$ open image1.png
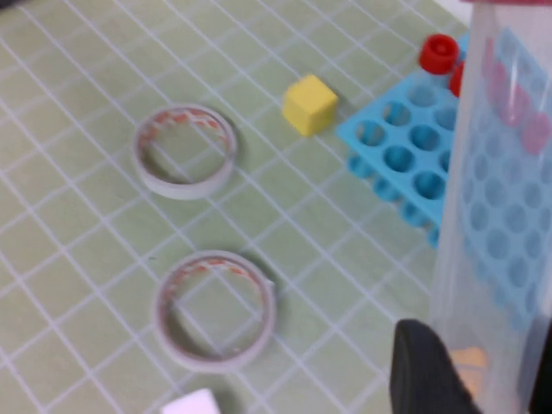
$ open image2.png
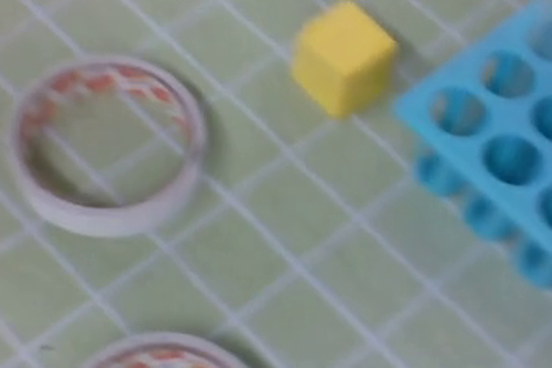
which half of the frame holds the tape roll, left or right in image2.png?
Left
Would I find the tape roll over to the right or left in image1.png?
Left
